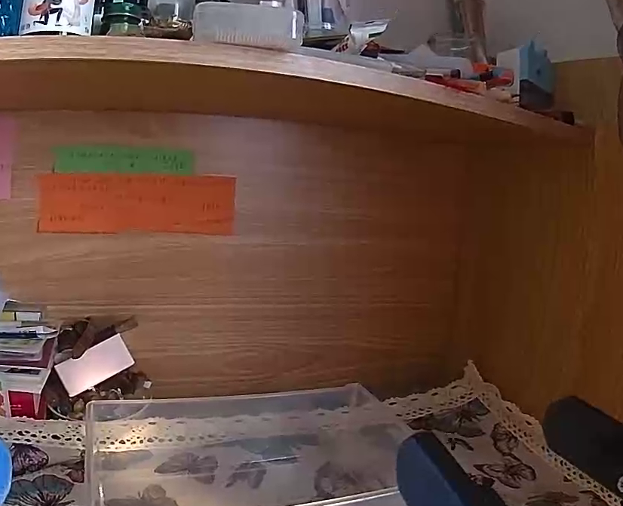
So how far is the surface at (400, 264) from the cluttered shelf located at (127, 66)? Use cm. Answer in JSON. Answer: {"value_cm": 42.7}
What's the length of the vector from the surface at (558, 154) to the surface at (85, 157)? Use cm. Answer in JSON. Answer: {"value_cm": 49.8}
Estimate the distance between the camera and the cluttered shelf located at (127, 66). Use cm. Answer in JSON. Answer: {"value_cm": 24.5}
